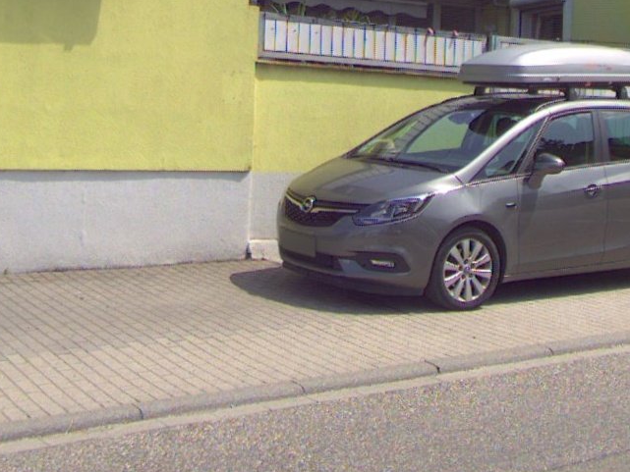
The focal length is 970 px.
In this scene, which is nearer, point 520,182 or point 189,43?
point 520,182

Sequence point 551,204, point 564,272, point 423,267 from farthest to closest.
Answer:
point 564,272, point 551,204, point 423,267

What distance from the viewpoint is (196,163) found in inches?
350

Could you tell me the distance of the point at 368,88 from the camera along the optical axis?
9866 millimetres

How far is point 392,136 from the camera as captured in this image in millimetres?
9230

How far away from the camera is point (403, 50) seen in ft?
33.1

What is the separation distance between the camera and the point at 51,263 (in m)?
8.29

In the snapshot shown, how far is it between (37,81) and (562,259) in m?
4.66

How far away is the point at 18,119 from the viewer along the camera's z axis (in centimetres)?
798

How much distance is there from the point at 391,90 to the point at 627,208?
260 cm

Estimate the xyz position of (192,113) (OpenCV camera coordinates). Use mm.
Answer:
(-1137, -1084, 8793)

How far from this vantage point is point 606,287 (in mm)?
8600

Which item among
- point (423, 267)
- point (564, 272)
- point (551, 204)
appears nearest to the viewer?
point (423, 267)

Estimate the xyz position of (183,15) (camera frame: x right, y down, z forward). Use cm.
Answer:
(-121, -194, 863)

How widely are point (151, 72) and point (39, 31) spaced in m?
1.08

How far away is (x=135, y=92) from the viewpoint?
27.8 ft

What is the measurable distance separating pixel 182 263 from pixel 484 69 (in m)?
3.17

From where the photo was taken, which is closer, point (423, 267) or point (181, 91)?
point (423, 267)

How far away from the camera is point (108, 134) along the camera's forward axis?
839 cm

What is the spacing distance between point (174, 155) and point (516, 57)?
10.2 ft

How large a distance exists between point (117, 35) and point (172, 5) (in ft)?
1.95

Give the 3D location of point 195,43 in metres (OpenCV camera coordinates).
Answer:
(-1.11, -1.70, 8.72)
